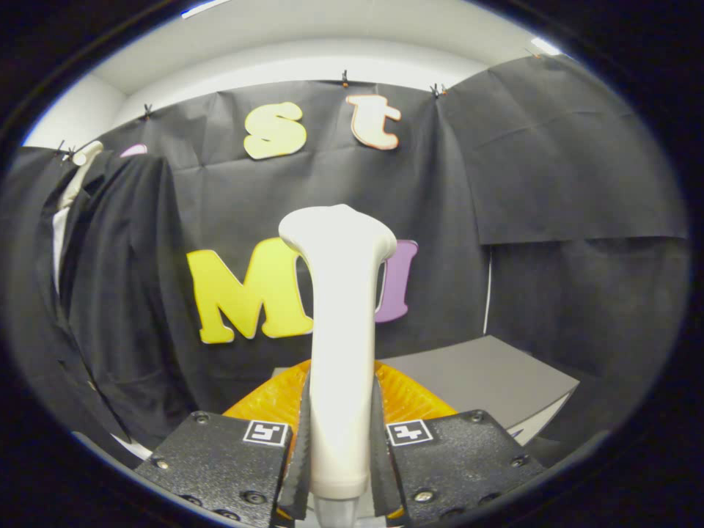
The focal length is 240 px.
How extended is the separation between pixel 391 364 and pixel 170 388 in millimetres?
434

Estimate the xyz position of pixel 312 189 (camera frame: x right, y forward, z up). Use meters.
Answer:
(-0.110, 0.636, 0.243)

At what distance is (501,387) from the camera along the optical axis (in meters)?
0.294

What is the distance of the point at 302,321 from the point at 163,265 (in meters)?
0.463

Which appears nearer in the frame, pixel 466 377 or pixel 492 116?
pixel 466 377

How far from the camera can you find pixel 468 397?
29.3 cm

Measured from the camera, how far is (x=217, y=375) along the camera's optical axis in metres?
0.567

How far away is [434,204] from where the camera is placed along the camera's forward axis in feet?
2.465

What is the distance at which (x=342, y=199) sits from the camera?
2.169ft

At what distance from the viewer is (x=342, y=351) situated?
112 millimetres

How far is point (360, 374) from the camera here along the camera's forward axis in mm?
105

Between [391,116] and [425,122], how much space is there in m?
0.144

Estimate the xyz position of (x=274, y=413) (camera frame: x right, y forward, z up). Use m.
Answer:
(-0.032, 0.076, -0.072)

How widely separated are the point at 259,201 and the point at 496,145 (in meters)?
0.744

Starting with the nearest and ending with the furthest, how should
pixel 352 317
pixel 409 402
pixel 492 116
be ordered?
pixel 409 402
pixel 352 317
pixel 492 116

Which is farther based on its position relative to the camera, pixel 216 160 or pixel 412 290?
pixel 412 290

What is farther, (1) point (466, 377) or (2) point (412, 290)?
(2) point (412, 290)

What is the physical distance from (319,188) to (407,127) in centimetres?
42.6

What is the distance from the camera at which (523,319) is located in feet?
1.952

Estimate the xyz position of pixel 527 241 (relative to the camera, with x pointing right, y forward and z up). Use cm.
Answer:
(50.7, 53.8, 7.6)

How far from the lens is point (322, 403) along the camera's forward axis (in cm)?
9.2

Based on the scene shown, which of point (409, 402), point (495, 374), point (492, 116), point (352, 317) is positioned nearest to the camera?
point (409, 402)

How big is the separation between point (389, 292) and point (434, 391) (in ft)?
1.491
